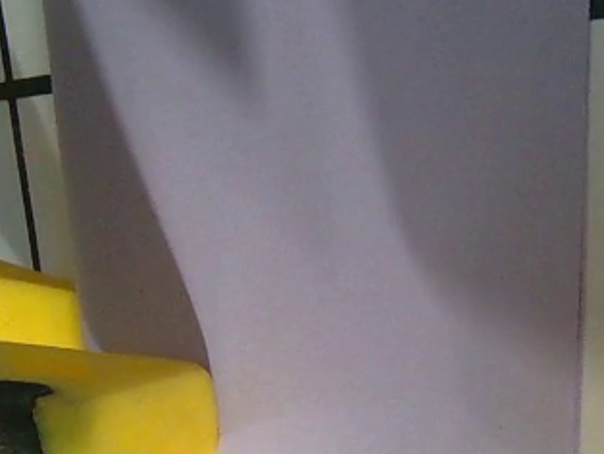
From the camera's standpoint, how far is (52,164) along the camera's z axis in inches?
6.95

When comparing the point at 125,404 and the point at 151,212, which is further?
the point at 151,212

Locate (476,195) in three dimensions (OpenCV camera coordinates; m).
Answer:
(0.022, -0.004, 0.096)

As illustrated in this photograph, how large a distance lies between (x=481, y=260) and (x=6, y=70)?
131 millimetres

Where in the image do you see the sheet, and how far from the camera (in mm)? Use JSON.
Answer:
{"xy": [360, 145], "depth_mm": 110}

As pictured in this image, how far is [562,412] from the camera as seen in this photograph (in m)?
0.090

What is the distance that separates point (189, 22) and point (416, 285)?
6.1 cm

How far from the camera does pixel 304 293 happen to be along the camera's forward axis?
12.2 centimetres

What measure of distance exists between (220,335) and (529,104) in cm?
7.4

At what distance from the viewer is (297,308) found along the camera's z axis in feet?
0.407

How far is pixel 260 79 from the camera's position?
0.123m

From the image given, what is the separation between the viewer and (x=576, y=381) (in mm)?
88

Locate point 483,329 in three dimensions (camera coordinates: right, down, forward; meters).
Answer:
(0.024, 0.013, 0.098)

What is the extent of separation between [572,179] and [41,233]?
135mm

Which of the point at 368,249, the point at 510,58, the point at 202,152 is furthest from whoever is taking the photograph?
the point at 202,152

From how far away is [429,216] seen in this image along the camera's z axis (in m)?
0.102

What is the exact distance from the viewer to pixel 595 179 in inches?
3.32

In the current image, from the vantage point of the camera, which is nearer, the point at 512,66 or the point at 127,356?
the point at 512,66
